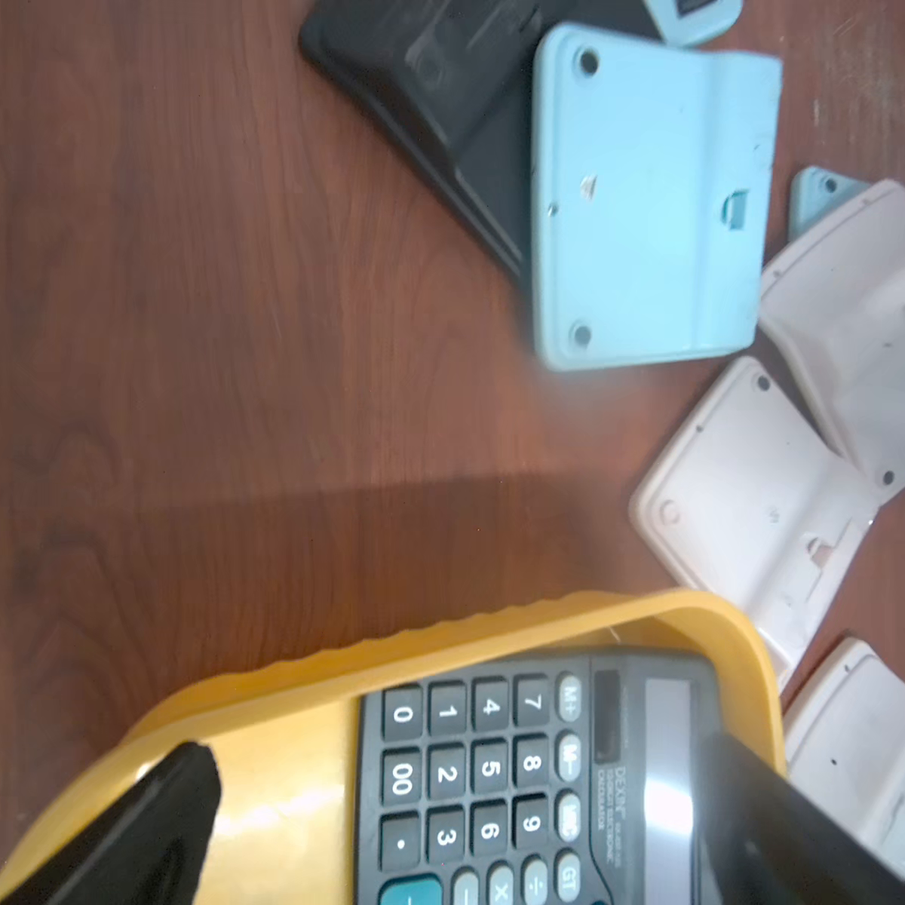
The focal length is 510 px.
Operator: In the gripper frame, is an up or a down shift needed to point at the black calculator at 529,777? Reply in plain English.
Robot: For pointing at the black calculator at 529,777, the required vertical shift in gripper coordinates is down.
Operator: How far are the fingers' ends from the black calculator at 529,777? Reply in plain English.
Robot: The straight-line distance between the gripper tips and the black calculator at 529,777 is 0.118 metres.
